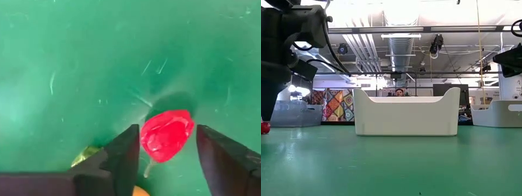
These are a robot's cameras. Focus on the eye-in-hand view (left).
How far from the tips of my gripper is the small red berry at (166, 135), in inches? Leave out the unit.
0.1

